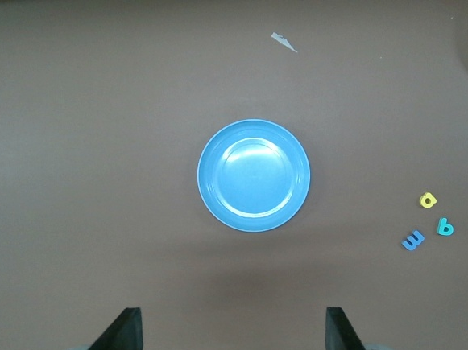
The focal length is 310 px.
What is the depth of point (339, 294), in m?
0.585
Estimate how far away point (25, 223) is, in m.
0.586
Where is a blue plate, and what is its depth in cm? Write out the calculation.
Position in the image: (253, 164)
Opposite edges: (197, 175), (309, 175)
Size in pixels = 309 − 197 = 112 px
Actual size ≈ 19.6 cm
Depth = focal length × actual size / size in pixels = 310 × 19.6 / 112 = 54.2 cm
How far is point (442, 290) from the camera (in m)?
0.581
